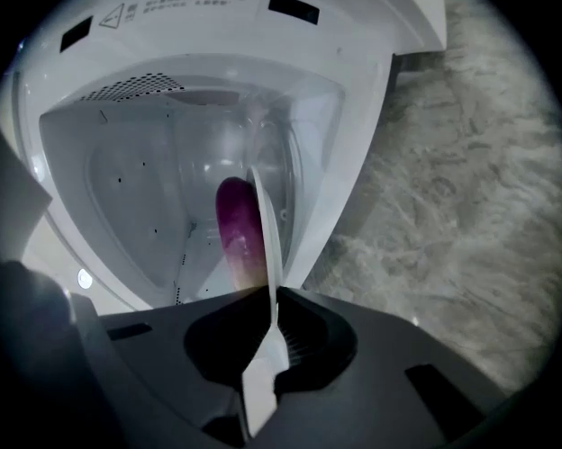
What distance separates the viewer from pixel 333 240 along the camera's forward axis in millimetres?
142

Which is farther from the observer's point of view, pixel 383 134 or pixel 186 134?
pixel 186 134

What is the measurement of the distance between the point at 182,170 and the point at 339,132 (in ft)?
1.063

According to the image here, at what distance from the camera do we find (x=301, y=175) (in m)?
0.103

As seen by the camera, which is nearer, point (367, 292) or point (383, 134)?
point (383, 134)

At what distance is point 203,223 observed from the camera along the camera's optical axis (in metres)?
0.324

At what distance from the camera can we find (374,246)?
9.6cm

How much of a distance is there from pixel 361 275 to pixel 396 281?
34mm

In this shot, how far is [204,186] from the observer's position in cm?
29.5

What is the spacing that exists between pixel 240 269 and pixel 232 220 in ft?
0.138

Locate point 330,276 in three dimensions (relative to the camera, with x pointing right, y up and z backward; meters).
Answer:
(0.058, -0.062, -0.149)

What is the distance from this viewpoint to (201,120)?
209 millimetres

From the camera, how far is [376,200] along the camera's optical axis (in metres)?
0.092

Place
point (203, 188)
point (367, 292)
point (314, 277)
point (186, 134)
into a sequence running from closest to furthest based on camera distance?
point (367, 292)
point (314, 277)
point (186, 134)
point (203, 188)

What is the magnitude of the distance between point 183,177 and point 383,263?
37.5cm

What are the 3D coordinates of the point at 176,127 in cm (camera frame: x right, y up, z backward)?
(-20.5, 19.3, -19.4)

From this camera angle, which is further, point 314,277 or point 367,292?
point 314,277

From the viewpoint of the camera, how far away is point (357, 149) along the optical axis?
0.069 meters

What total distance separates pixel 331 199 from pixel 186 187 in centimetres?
32.5

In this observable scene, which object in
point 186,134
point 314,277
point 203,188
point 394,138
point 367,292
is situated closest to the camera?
point 394,138

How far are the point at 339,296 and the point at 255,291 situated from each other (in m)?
0.098

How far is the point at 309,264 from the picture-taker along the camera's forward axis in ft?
0.465

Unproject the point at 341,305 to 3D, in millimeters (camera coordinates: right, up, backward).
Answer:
(36, -48, -69)
